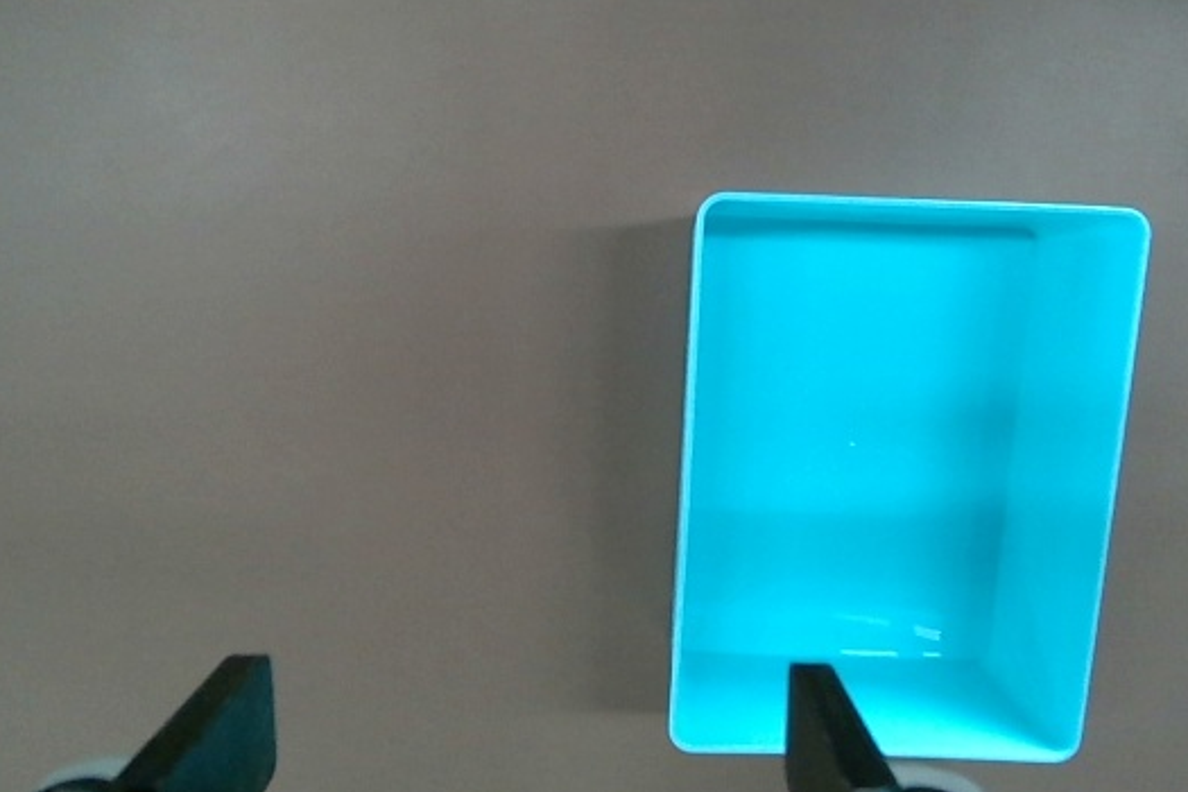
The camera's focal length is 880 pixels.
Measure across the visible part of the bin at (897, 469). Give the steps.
Real span ≈ 25.6 cm
Edge pixels: (683, 468), (1116, 492)
Apparent span = √((1116 − 683)² + (492 − 468)²) = 434 px
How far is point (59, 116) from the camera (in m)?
0.549
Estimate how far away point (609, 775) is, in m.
0.621
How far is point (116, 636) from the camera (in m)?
0.605
